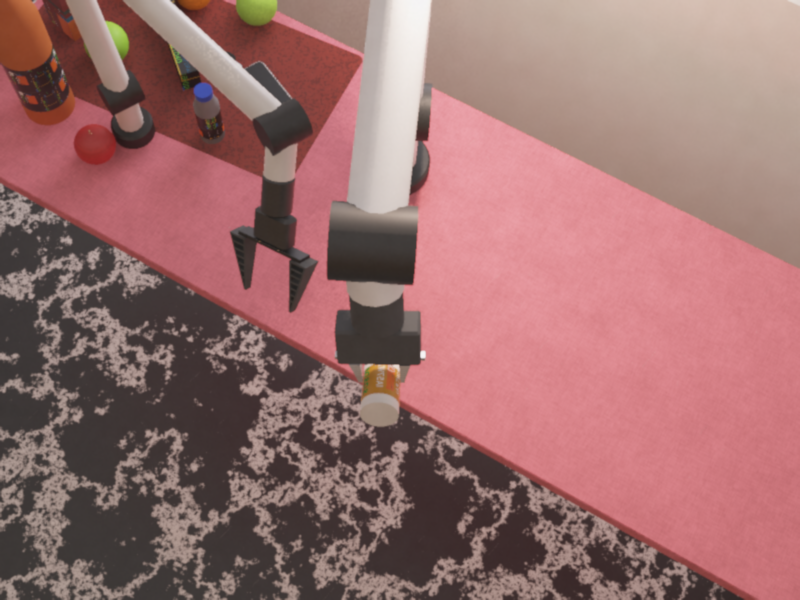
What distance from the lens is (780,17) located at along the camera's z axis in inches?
67.64

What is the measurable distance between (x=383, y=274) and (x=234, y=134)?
29.30 inches

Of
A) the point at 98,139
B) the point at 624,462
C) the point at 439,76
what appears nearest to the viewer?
the point at 624,462

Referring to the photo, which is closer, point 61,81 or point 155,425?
point 61,81

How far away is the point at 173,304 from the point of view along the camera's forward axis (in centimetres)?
249.5

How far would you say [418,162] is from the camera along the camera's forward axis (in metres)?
1.76

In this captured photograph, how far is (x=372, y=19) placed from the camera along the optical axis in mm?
1198

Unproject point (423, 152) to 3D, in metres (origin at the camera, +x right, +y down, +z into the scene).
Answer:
(0.041, -0.255, 1.765)

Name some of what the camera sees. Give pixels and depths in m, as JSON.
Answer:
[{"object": "bottle", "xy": [208, 114], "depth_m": 1.715}]

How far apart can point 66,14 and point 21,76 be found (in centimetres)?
20.0

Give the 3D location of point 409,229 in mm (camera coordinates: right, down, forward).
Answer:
(11, -79, 1150)

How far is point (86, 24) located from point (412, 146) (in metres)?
0.66

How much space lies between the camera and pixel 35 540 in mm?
2248

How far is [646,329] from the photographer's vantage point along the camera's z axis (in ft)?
5.52

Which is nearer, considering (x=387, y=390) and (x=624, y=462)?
(x=387, y=390)

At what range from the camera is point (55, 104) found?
69.14 inches

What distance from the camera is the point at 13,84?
170.5 cm

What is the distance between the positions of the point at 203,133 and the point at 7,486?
3.391 feet
